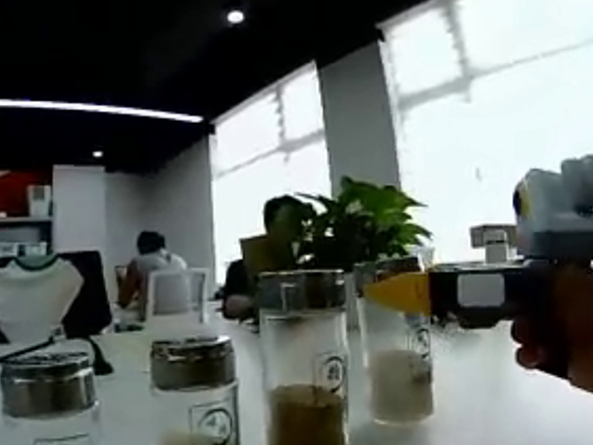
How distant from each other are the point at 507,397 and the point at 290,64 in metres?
3.628

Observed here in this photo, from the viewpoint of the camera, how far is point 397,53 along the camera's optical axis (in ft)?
9.630

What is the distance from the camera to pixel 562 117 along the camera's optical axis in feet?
6.810

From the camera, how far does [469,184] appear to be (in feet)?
8.264

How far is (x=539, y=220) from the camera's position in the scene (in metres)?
0.269

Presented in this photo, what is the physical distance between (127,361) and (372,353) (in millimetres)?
512

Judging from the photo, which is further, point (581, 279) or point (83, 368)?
point (581, 279)

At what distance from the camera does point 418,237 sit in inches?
44.80

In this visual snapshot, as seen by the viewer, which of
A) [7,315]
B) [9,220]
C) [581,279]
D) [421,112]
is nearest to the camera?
[581,279]

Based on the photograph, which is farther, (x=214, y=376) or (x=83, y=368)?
(x=214, y=376)

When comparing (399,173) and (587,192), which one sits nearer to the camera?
(587,192)

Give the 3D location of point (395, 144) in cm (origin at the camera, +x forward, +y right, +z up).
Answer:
(288.0, 66.3, 52.7)

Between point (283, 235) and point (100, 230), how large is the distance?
4.491m

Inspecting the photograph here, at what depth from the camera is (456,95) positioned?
259.4 cm

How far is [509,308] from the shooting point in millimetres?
254

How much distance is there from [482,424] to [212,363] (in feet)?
0.749

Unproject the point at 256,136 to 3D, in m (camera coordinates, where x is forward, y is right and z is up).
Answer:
(4.105, -0.357, 0.815)

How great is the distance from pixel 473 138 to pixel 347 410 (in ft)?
8.412

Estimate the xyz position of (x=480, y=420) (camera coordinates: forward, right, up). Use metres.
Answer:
(0.309, 0.154, -0.150)

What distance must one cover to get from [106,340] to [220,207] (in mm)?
3544

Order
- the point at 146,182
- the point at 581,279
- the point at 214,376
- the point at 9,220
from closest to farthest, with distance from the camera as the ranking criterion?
the point at 214,376
the point at 581,279
the point at 9,220
the point at 146,182

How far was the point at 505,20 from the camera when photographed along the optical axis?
2305 mm

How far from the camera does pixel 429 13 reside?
2722 millimetres
